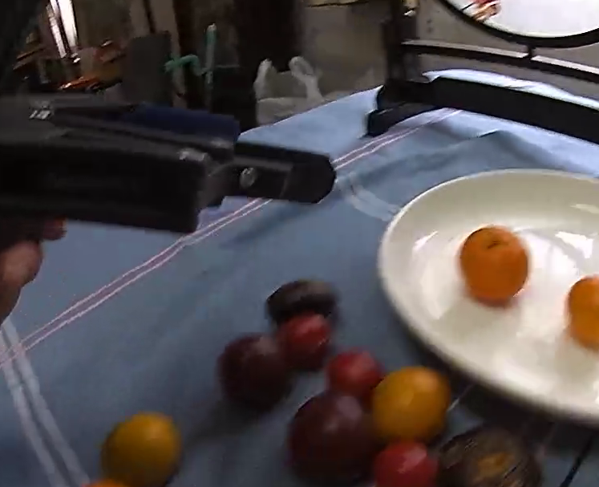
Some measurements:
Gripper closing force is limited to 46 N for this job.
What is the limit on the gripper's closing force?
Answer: The closing force is limited to 46 N.
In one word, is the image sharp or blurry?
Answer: Blurry
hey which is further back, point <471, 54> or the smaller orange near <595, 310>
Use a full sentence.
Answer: Between point <471, 54> and the smaller orange near <595, 310>, the one lying at greater depth is point <471, 54>.
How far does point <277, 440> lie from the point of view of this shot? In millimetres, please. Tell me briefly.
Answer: The camera's distance to point <277, 440> comes out to 229 millimeters.
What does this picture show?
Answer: A dark gripper reaches over a blue cloth scattered with round, fruit-like items in orange, red and dark purple, next to a white plate holding orange ones.
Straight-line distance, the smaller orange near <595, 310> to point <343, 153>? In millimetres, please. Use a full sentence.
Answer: Point <343, 153> lies at a distance from the smaller orange near <595, 310> of about 349 millimeters.
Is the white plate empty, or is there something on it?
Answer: The plate is not empty, as it has orange fruit on it.
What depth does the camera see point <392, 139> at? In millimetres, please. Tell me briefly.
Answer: The z-distance from the camera to point <392, 139> is 549 millimeters.
